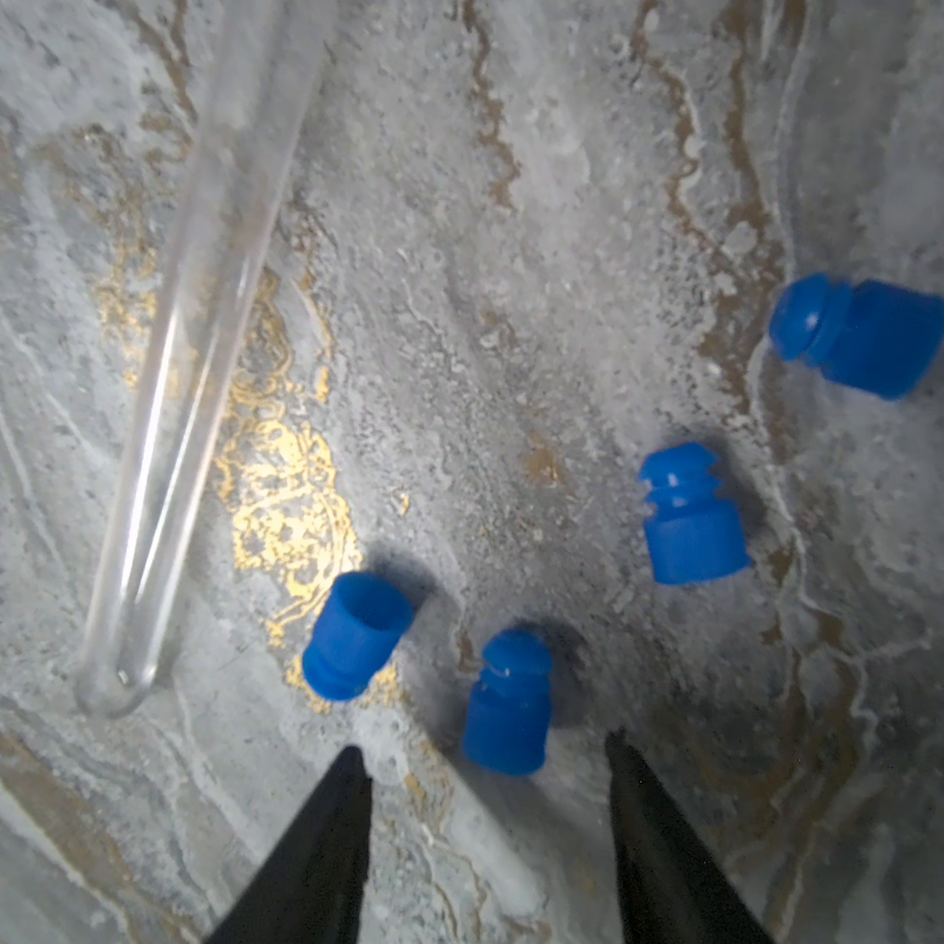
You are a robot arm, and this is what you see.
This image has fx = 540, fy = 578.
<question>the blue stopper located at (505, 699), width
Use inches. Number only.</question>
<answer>0.6</answer>
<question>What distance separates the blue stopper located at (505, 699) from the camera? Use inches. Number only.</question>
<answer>3.9</answer>
